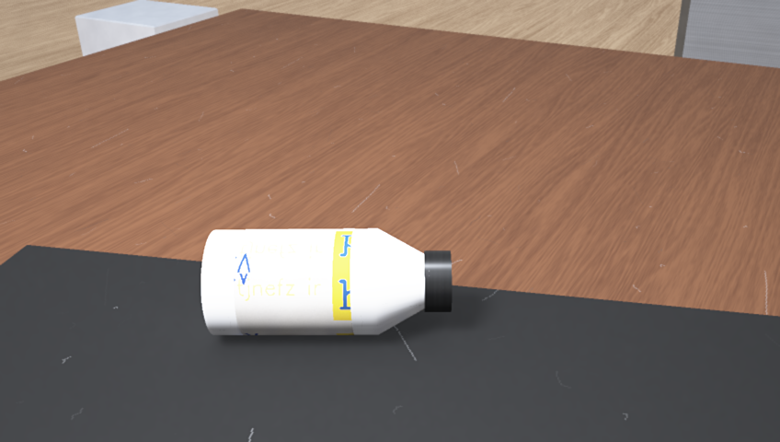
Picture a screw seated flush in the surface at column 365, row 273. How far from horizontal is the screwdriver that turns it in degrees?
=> 39°
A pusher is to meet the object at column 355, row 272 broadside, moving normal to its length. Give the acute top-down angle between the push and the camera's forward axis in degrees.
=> 2°
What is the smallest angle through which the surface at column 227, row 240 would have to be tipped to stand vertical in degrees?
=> 82°
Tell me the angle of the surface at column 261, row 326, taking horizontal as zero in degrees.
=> 67°
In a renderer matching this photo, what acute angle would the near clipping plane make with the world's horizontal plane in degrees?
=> 63°
